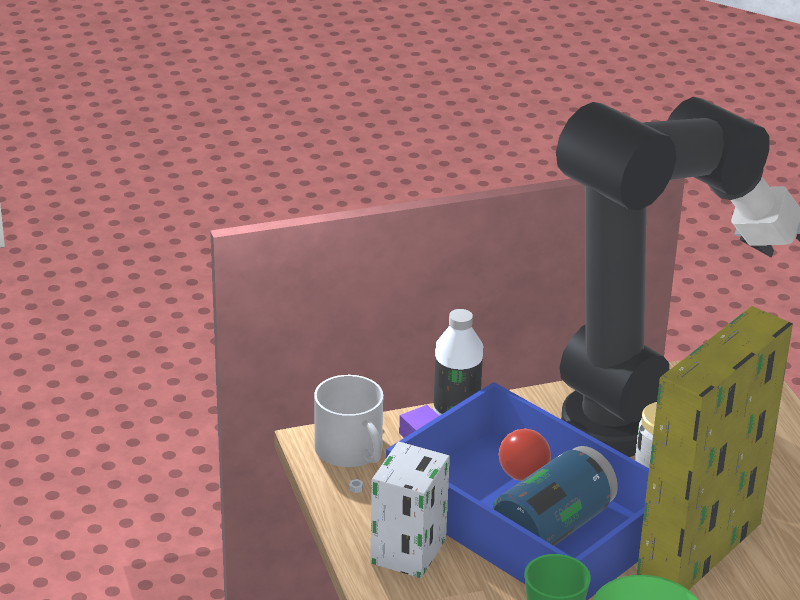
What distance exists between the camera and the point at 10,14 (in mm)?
5290

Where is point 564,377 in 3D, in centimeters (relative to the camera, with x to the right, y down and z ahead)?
(21.2, 10.0, 249.7)

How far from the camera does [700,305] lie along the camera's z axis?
416.0 centimetres

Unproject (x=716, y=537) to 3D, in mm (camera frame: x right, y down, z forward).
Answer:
(375, 281, 2290)

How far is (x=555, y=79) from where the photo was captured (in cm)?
503.4

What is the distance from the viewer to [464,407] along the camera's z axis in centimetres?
245.9

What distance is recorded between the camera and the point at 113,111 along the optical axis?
4837mm

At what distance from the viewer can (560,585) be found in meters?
2.218

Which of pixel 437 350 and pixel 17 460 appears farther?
pixel 17 460

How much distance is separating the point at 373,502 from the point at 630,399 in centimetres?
38.7

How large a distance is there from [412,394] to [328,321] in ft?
0.681

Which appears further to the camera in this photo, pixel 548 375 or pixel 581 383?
pixel 548 375

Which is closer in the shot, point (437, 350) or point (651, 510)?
point (651, 510)

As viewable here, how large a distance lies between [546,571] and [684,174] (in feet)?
1.747

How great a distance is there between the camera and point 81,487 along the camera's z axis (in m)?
3.603

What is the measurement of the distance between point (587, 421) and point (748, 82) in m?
2.728

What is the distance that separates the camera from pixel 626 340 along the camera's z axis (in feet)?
7.913
